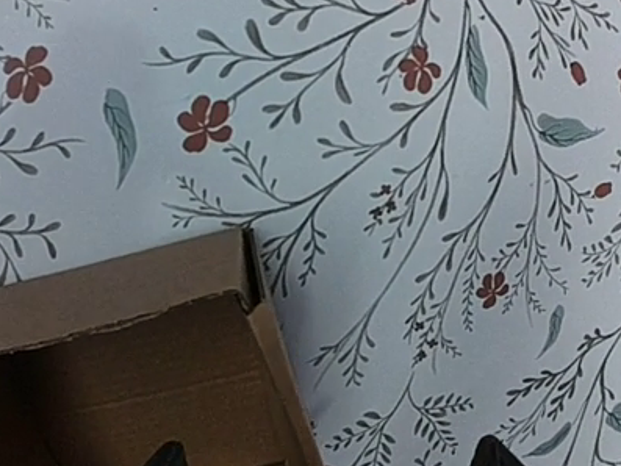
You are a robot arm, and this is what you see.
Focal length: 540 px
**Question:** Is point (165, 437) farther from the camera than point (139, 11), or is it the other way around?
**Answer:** point (165, 437)

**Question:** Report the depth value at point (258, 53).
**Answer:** 16.4 cm

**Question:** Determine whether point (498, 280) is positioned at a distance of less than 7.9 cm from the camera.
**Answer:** no

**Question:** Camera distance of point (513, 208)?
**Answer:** 19.1 cm

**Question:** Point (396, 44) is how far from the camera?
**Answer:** 16.9 cm

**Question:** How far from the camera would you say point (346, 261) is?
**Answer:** 18.7 cm

